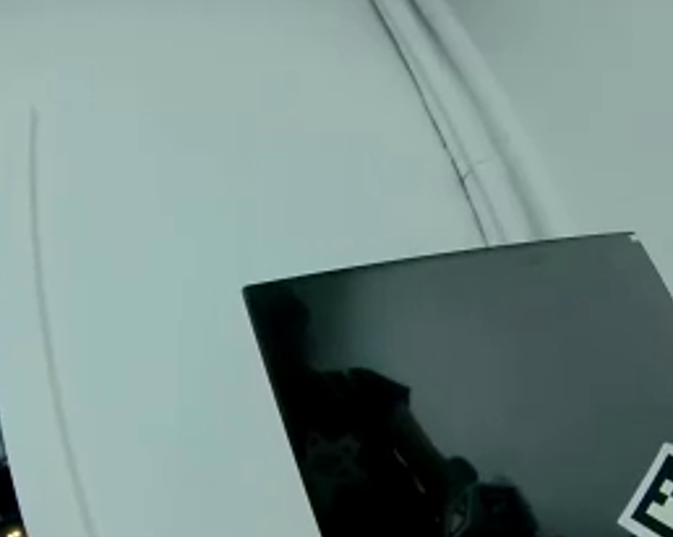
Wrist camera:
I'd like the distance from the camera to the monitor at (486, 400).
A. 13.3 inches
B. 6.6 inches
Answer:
A
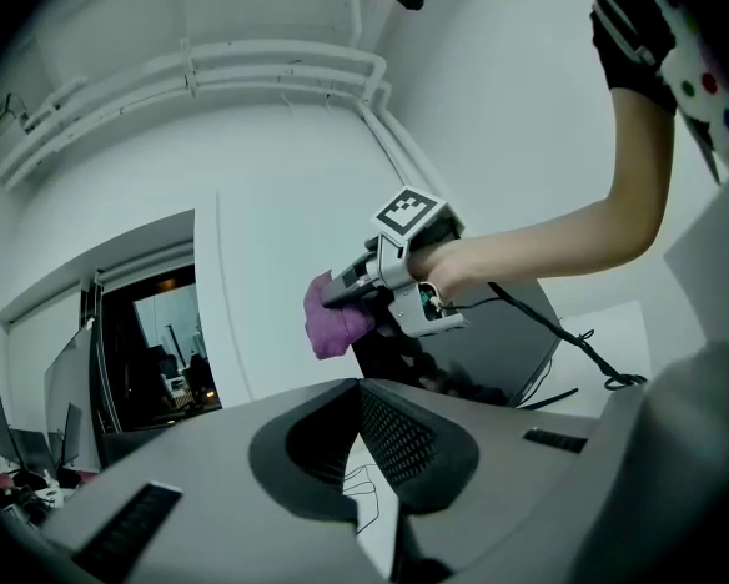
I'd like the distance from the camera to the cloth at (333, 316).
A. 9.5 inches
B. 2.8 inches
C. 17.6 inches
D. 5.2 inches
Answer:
A
